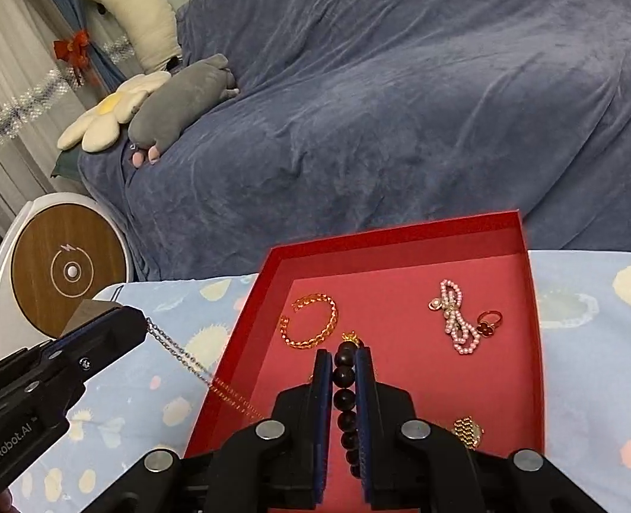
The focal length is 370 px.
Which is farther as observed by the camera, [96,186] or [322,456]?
[96,186]

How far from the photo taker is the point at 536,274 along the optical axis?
10.47 inches

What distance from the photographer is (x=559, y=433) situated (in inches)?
6.86

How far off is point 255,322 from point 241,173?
0.62 m

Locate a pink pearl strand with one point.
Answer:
(455, 315)

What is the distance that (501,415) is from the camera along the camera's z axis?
0.667 feet

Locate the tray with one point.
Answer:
(535, 354)

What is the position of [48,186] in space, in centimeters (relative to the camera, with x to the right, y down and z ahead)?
(-116.8, -30.7, 125.9)

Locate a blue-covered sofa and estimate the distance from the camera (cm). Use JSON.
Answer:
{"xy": [461, 87], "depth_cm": 59.3}

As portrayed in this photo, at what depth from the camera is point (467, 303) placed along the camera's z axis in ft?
0.91

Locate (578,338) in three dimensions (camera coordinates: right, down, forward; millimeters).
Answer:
(191, 60, 211)

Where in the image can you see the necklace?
(182, 357)

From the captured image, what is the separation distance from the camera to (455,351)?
0.836 feet

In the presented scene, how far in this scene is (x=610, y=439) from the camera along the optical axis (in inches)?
5.94

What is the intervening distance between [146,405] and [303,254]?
0.25 metres

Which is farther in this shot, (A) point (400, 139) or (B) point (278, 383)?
(A) point (400, 139)

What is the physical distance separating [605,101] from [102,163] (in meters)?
1.43

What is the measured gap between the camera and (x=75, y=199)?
1.03 metres

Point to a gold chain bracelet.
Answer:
(310, 321)

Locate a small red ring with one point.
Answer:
[489, 321]

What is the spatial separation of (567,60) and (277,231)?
2.609 feet

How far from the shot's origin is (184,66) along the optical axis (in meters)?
1.39

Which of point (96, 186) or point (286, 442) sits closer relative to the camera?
point (286, 442)
